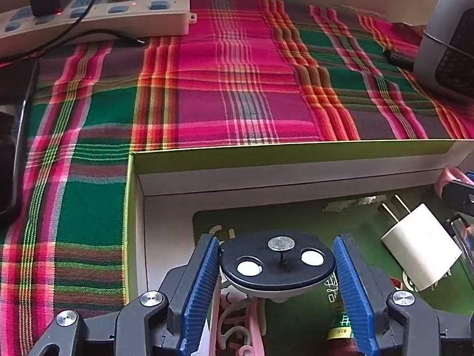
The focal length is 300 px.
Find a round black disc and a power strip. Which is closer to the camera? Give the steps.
Round black disc: pixel (278, 264), depth ≈ 10.7 cm
Power strip: pixel (110, 22), depth ≈ 22.3 cm
Comparison: 10.7 < 22.3
Closer: round black disc
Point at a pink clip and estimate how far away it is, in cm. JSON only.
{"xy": [234, 351], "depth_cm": 10.5}
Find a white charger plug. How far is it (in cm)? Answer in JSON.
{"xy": [420, 254], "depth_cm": 13.9}
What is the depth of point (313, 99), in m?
0.23
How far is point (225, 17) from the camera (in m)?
0.30
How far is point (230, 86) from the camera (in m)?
0.22
